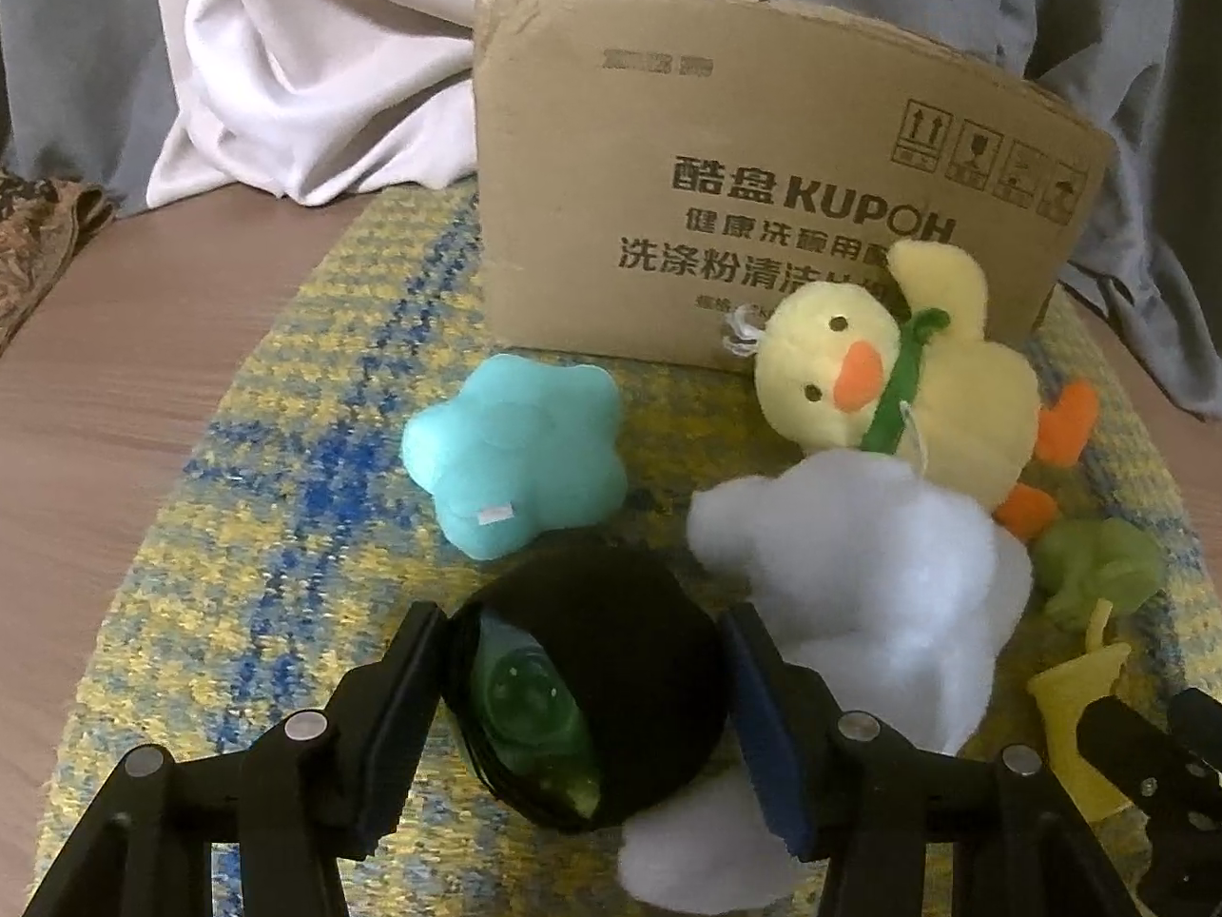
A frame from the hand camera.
Question: Relative to the camera, what is the 3D location of the white plush toy? Give three values in cm along the axes x forward, y right, z down.
Answer: (10.3, 5.9, 2.2)

